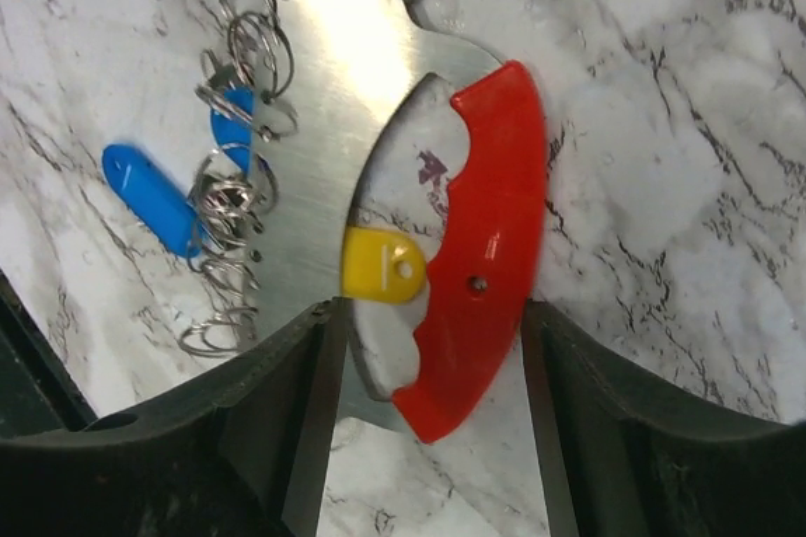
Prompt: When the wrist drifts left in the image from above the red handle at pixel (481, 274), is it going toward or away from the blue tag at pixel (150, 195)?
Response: toward

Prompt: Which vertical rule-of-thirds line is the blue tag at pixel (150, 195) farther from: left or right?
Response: right

